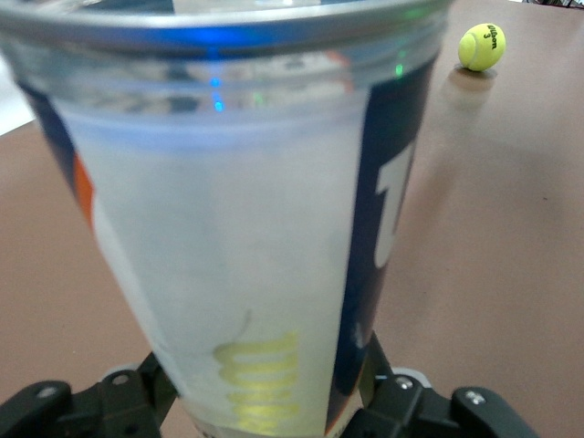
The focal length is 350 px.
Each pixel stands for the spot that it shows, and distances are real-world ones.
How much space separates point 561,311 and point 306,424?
0.785 feet

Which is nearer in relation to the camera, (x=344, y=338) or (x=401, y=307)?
(x=344, y=338)

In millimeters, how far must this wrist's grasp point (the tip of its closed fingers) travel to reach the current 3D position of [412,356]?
114

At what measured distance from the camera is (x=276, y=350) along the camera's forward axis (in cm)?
9.3

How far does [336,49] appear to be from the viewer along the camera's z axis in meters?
0.078

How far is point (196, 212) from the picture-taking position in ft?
0.239

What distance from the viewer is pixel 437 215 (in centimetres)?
33.0

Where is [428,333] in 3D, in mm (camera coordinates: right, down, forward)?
(92, 77, 244)

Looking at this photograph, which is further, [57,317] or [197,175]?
[57,317]

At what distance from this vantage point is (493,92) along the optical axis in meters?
0.531

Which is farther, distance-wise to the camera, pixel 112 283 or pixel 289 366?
pixel 112 283

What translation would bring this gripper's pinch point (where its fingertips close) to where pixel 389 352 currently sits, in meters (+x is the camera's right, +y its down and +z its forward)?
(0.073, 0.024, 0.069)

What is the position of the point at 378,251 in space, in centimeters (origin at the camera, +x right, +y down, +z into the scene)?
(3.8, 1.3, 16.0)

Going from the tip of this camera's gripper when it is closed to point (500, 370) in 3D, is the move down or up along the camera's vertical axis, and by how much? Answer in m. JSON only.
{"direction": "down", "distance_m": 0.033}

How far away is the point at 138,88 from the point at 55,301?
0.826 feet

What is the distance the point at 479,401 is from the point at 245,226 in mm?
84

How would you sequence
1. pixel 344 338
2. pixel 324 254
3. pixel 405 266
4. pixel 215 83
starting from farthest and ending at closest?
pixel 405 266, pixel 344 338, pixel 324 254, pixel 215 83

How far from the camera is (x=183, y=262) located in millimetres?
80

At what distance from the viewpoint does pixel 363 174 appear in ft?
0.292

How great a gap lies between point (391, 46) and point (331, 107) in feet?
0.126

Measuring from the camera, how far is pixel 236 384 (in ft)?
0.321

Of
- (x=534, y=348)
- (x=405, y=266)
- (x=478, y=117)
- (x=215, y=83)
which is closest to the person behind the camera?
(x=215, y=83)

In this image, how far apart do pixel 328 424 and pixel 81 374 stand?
0.167 metres

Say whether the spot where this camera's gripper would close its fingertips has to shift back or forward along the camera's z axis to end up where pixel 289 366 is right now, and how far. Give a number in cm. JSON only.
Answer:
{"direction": "back", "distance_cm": 6.8}

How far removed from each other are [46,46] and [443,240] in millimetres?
304

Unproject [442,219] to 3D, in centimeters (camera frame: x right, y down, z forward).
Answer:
(13.7, -0.3, 32.7)

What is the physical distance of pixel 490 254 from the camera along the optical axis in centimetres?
29.8
